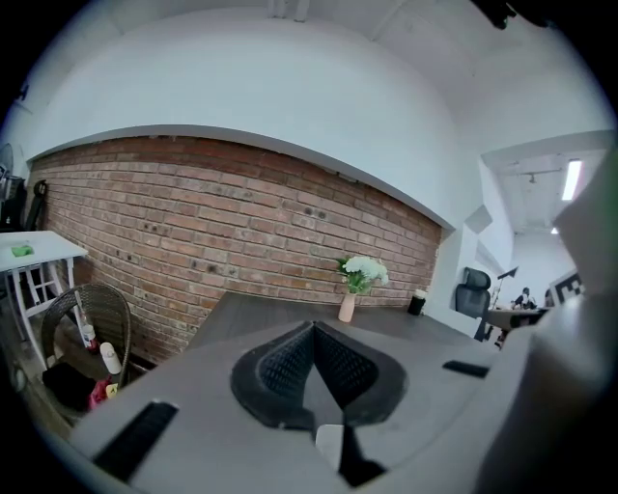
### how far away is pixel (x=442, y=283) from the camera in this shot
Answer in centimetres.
Approximately 88.2 centimetres

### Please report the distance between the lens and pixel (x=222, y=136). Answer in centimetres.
Approximately 47.6 centimetres

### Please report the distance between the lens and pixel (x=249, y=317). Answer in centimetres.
Approximately 45.1 centimetres

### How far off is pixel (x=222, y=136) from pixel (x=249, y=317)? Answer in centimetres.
Approximately 73.6 centimetres

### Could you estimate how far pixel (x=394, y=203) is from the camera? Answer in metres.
Approximately 0.806 metres

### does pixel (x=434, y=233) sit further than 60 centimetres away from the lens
Yes

